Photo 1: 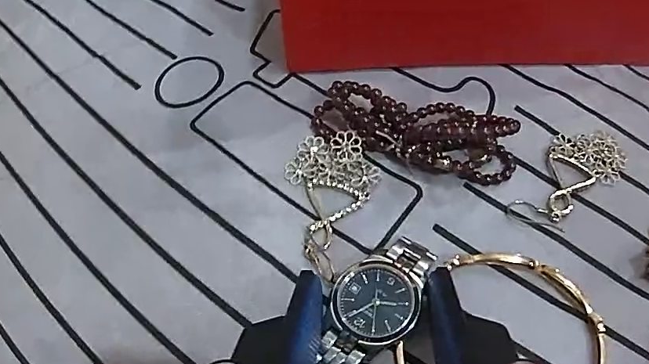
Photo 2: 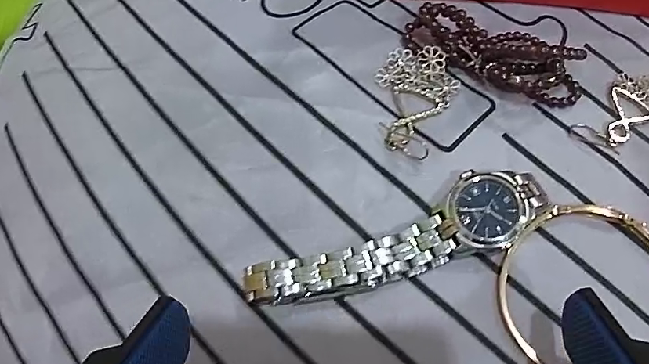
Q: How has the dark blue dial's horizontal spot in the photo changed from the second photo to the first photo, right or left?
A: Left
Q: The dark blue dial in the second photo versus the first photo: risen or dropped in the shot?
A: Risen
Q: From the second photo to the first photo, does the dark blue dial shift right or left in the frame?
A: Left
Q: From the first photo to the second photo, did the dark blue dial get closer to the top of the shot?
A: Yes
